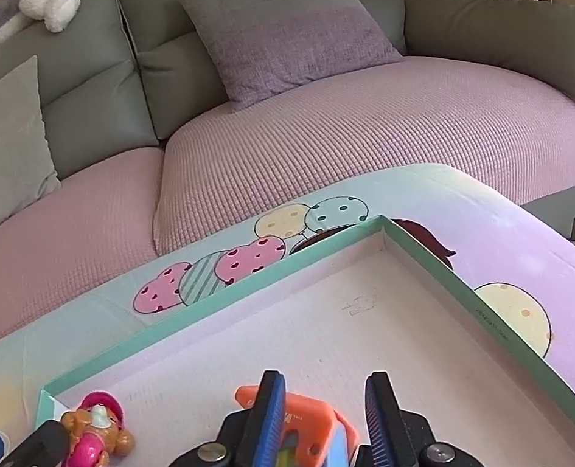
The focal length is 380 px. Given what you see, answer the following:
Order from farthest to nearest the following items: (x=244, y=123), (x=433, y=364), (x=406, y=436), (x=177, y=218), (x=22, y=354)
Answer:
(x=244, y=123)
(x=177, y=218)
(x=22, y=354)
(x=433, y=364)
(x=406, y=436)

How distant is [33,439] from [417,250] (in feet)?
0.792

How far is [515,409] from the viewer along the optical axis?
0.150 m

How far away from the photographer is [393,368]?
0.193 m

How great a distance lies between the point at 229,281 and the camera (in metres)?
0.296

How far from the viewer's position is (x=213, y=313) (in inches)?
9.68

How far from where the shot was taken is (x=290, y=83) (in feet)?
2.389

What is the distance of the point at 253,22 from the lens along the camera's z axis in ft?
2.347

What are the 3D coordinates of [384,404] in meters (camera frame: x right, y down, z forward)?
(0.025, 0.045, 0.089)

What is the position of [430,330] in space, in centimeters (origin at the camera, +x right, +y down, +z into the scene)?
(8.5, 5.7, 20.6)

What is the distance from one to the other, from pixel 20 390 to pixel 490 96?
73.4 centimetres

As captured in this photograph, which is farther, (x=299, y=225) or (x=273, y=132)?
(x=273, y=132)

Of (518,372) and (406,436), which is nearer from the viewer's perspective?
(406,436)

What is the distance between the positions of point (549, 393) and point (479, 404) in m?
0.038

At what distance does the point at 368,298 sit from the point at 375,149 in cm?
27.2

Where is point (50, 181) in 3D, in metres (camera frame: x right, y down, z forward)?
(-0.523, -0.131, 0.703)

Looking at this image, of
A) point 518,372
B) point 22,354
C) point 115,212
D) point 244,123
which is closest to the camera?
point 518,372

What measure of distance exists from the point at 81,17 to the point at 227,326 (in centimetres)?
98.3

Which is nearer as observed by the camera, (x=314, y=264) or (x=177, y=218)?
(x=314, y=264)

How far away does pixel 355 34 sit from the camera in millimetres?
746

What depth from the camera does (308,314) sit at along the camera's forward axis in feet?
0.796

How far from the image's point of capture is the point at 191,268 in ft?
1.082

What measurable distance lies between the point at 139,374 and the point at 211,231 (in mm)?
221
